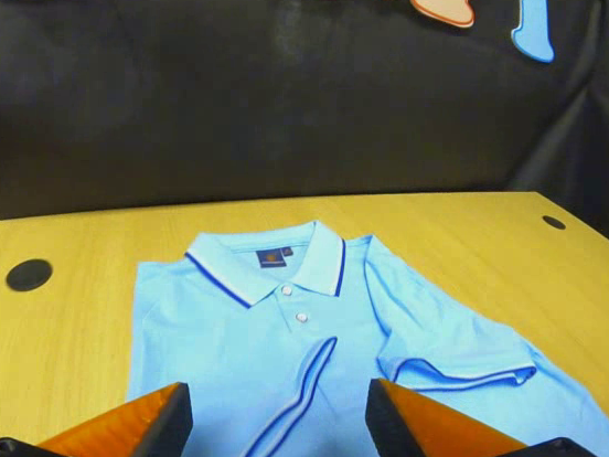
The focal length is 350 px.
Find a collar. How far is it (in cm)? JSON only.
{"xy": [246, 282], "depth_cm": 30.2}
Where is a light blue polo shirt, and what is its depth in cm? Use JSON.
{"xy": [290, 312], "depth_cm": 27.6}
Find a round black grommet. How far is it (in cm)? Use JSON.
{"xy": [31, 274], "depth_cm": 28.4}
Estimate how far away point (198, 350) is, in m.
0.233
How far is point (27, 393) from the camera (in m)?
0.176
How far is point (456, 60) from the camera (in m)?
0.399
